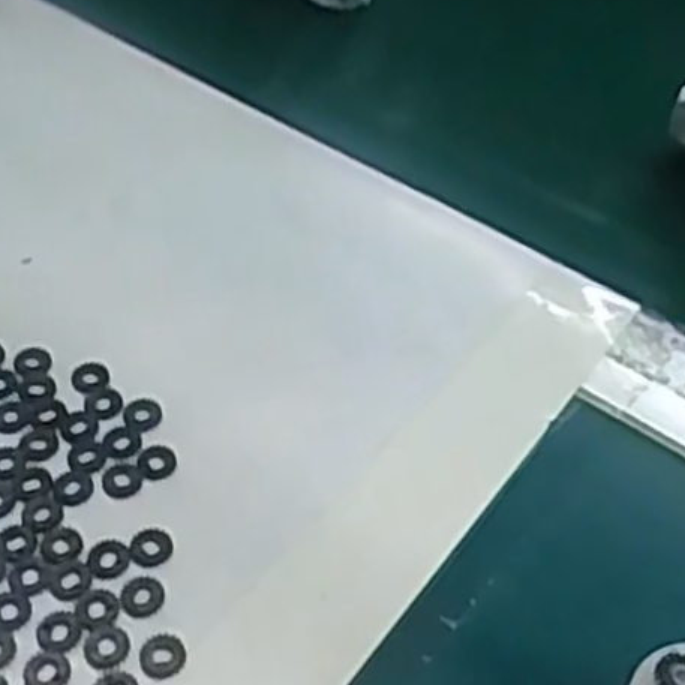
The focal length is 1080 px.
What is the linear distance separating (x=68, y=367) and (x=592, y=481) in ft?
0.498

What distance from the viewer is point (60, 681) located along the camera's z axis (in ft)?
0.822

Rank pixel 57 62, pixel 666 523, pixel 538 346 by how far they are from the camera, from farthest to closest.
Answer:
pixel 57 62
pixel 538 346
pixel 666 523

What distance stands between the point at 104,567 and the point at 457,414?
108 millimetres

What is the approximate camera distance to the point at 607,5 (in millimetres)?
457

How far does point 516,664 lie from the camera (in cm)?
26.2

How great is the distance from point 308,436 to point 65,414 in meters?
0.069

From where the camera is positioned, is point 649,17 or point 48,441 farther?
point 649,17

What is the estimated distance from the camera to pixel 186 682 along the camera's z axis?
0.253m

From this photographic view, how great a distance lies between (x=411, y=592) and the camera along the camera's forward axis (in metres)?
0.272

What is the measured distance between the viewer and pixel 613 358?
0.325 meters

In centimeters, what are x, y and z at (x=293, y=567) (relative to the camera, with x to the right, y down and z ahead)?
(-1.3, 5.7, 27.6)

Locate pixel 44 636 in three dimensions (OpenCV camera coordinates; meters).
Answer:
(-0.071, 0.070, 0.257)

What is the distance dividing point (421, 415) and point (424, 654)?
0.238 feet

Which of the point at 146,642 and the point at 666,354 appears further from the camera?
the point at 666,354

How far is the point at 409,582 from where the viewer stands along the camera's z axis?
27.4 cm

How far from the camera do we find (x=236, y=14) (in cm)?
68.9

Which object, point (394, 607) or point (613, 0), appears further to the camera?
point (613, 0)

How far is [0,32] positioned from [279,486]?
22.8cm

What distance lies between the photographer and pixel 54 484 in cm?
28.5

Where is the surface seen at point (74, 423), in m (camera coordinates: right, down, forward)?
(-0.075, 0.023, 0.299)

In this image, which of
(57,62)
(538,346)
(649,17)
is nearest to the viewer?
(538,346)

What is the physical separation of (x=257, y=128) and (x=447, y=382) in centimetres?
12.9
